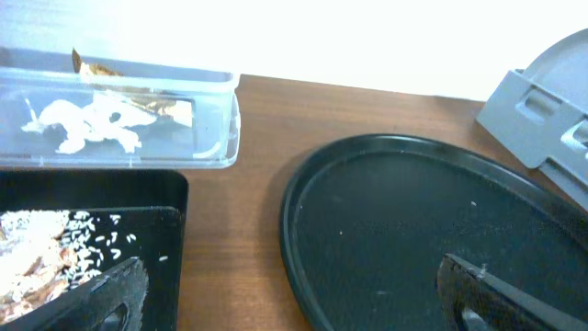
Operator: Whether the shallow black tray at x=397, y=200 is to the gripper's right.
Robot: yes
Operator: would 0.093 m of forward travel leave the gripper short of the shallow black tray at x=397, y=200
Robot: yes
